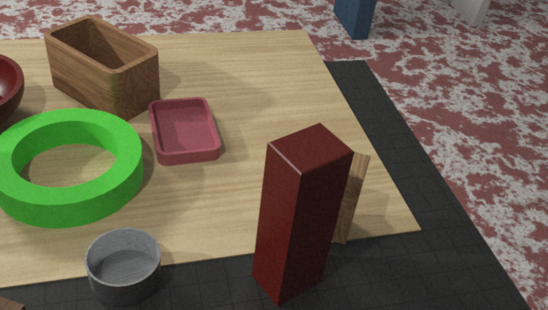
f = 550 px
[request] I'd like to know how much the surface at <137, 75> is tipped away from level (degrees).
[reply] About 90 deg.
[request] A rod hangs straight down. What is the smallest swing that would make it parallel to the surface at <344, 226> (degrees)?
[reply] About 0 deg.
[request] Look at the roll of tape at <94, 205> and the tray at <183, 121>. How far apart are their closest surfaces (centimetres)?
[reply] About 1.2 cm.
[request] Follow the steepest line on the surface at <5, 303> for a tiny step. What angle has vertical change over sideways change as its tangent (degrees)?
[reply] About 0 deg.
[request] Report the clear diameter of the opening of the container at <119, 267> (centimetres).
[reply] About 4.4 cm.
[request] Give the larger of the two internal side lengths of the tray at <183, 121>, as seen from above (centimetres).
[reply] About 6.9 cm.
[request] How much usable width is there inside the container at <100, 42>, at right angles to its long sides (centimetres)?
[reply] About 4.5 cm.
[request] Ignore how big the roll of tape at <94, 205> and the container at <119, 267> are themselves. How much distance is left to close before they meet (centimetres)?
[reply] About 3.2 cm.
